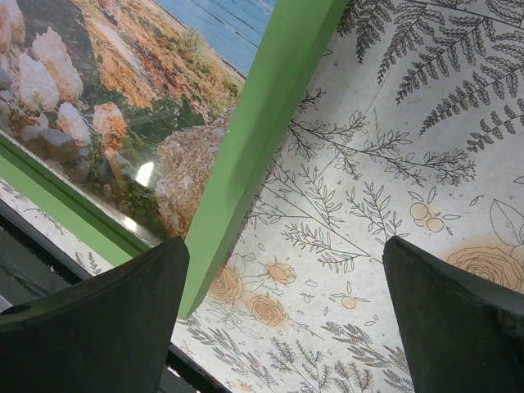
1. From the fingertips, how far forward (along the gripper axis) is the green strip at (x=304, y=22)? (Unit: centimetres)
About 7 centimetres, forward only.
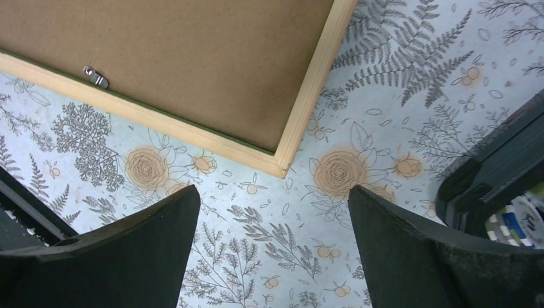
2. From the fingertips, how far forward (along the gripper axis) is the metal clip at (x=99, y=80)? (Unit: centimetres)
About 11 centimetres, forward only.
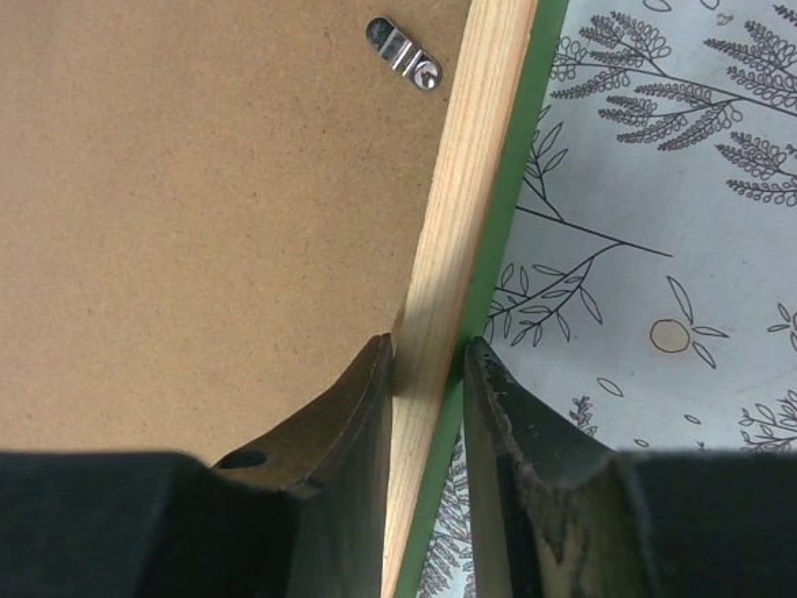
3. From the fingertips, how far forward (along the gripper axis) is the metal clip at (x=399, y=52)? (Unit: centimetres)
About 5 centimetres, forward only.
